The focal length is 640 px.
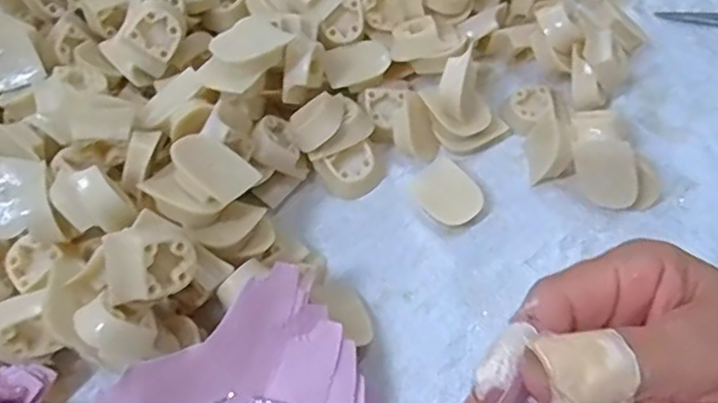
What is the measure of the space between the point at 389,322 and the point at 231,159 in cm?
13.6

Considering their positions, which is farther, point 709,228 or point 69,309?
point 709,228

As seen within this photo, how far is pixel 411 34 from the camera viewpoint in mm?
429

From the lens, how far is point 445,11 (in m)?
0.446

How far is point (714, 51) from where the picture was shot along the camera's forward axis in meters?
0.470

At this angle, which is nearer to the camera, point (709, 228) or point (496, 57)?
point (709, 228)

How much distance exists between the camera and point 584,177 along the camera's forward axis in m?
0.399

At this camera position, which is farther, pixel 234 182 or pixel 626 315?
pixel 234 182

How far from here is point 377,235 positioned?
0.416 m

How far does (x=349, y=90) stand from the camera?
449 mm

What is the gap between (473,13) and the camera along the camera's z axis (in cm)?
46.2

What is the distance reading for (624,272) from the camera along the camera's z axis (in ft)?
0.672

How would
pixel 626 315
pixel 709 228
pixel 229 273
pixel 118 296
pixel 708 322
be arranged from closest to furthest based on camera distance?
pixel 708 322 < pixel 626 315 < pixel 118 296 < pixel 229 273 < pixel 709 228

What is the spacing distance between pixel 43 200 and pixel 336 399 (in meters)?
0.185

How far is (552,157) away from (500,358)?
0.246m

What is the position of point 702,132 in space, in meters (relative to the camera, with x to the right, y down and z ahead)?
(0.234, -0.047, 0.434)

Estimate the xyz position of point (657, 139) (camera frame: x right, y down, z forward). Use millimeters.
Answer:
(203, -42, 433)

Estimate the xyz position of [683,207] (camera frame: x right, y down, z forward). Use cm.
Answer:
(20.9, 0.4, 40.9)

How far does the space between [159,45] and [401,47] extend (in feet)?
0.525

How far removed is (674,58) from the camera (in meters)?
0.470

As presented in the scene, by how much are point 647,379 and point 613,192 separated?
0.771 feet

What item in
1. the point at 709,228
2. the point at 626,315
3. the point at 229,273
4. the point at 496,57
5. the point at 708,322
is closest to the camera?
the point at 708,322

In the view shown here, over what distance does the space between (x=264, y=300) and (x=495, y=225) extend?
0.533 ft
